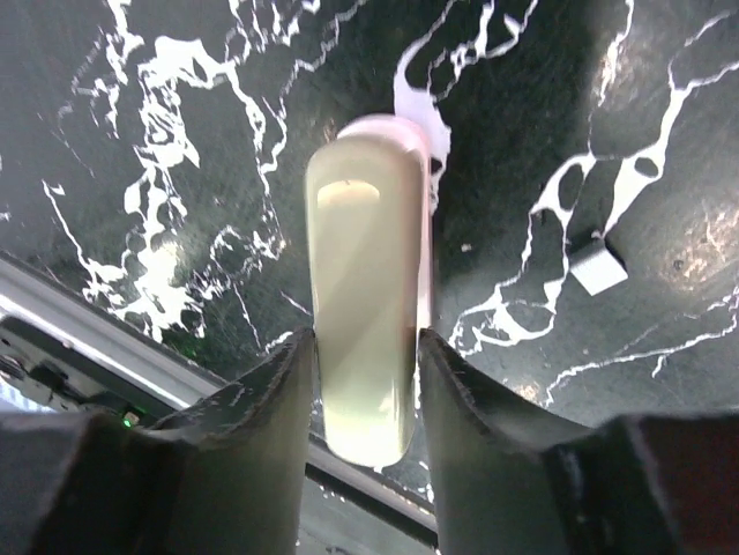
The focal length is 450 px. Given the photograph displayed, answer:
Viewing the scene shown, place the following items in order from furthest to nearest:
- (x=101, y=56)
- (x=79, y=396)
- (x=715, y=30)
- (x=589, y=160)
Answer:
1. (x=79, y=396)
2. (x=101, y=56)
3. (x=589, y=160)
4. (x=715, y=30)

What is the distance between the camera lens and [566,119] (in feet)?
0.403

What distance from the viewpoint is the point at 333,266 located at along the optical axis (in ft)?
0.401

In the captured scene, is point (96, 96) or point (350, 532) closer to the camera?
point (96, 96)

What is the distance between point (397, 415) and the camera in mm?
139

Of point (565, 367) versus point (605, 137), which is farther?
point (565, 367)

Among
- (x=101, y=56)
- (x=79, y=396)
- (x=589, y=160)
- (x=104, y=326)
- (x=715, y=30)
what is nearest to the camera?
(x=715, y=30)

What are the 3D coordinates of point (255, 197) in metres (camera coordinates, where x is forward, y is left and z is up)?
(0.169, 0.044, 0.032)

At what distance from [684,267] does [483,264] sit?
6.0 cm

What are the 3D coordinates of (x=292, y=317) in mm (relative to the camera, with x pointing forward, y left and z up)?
(200, 36, -15)

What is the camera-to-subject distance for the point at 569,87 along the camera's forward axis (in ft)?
0.388

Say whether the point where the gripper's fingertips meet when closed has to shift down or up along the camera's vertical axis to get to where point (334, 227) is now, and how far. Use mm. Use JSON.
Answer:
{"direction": "up", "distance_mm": 34}

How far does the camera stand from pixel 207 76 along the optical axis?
5.78 inches

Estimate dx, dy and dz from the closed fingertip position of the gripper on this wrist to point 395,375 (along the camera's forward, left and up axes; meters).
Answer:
(-0.016, -0.008, -0.008)

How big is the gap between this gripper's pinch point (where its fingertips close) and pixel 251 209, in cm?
6.9

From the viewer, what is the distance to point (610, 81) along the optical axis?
115 mm

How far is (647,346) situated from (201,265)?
0.178 metres

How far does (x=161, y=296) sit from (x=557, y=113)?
18.9 centimetres

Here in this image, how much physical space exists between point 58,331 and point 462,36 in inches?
10.64

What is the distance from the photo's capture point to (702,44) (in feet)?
0.346

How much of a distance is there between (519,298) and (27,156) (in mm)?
211

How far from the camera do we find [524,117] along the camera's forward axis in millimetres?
126

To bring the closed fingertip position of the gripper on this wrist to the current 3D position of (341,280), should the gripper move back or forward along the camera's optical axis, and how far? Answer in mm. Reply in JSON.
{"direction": "back", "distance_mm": 26}

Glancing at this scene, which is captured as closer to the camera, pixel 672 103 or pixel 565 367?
pixel 672 103

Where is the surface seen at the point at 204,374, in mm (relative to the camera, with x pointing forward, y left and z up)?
(247, 93, -50)

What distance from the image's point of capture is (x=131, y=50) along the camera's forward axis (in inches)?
5.89

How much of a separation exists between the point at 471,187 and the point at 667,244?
2.39 inches
